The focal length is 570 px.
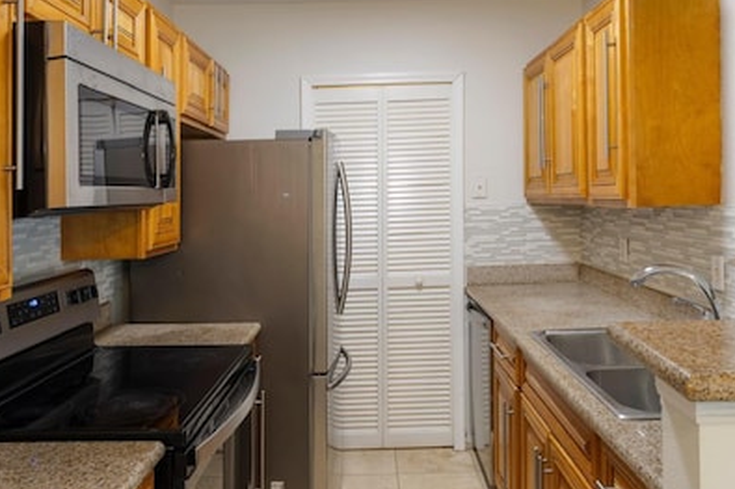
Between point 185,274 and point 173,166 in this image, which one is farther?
point 185,274

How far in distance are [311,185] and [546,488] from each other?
132cm

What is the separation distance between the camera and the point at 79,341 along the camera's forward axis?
1.89 metres

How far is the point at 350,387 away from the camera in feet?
10.4

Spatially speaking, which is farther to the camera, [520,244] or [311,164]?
[520,244]

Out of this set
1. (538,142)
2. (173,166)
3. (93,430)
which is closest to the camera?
(93,430)

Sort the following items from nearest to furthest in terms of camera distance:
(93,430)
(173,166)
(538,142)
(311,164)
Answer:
1. (93,430)
2. (173,166)
3. (311,164)
4. (538,142)

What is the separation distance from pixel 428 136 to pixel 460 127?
0.58ft

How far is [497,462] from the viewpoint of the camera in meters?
2.54

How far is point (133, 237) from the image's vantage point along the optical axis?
1885 mm

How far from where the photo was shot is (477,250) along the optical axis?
10.2 feet

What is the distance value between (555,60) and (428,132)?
803 millimetres

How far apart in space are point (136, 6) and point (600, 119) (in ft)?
5.42

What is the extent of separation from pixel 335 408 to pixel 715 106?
2150 millimetres

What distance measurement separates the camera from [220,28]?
3.03 m

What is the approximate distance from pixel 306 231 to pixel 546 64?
1373 millimetres

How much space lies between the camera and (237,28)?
9.91 feet

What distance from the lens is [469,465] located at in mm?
3003

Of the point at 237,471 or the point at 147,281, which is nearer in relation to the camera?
the point at 237,471

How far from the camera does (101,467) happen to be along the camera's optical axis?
116 centimetres

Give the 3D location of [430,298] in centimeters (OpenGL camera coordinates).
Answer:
(35, -28, -314)

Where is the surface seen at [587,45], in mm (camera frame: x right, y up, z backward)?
(841, 766, -2108)

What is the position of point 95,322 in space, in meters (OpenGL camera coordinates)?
(-0.98, -0.27, -2.07)
